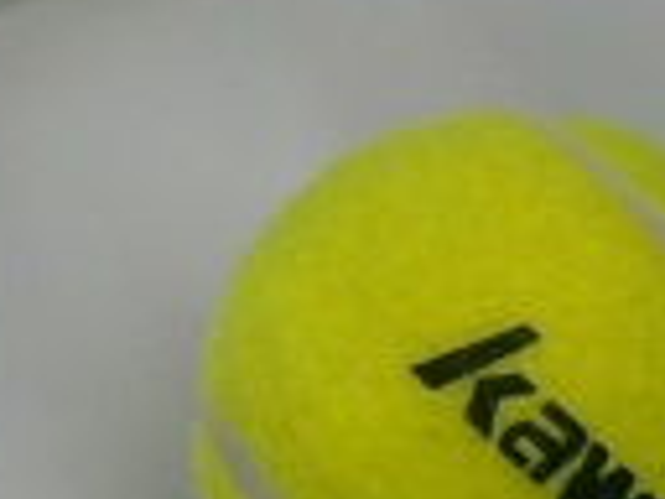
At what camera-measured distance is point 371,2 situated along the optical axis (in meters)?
0.191

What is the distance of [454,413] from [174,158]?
98 millimetres

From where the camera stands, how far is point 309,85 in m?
0.184

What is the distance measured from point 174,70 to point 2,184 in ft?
0.109

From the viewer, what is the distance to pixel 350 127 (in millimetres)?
179

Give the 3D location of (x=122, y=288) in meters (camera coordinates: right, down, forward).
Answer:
(-0.031, 0.006, 0.169)

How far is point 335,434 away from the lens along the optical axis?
0.095 m

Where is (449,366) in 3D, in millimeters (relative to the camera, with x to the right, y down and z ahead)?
(10, 10, 94)

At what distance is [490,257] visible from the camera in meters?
0.097

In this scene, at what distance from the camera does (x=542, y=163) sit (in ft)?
0.343

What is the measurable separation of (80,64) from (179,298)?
0.157 feet

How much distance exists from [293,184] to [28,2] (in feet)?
0.197

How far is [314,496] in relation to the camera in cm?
9.7

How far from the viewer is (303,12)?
0.191 m

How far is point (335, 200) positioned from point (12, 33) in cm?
10.7

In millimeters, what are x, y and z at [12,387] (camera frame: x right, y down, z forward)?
(-46, 20, 163)

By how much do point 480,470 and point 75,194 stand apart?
0.104 m

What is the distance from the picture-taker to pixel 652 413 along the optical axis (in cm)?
9.2
